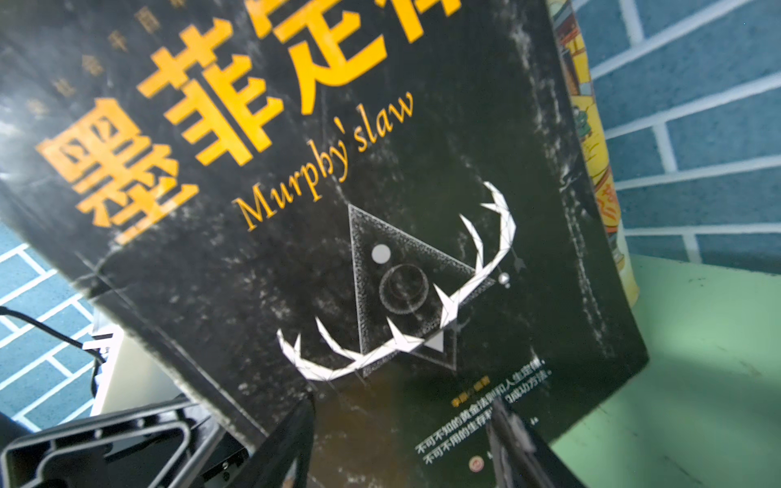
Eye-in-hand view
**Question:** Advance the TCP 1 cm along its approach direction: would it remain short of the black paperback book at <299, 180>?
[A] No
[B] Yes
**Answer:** [B] Yes

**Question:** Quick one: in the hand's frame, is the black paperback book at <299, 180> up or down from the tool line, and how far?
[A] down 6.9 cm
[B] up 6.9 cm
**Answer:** [B] up 6.9 cm

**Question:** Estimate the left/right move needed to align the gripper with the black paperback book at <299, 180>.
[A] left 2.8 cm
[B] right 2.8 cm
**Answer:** [A] left 2.8 cm

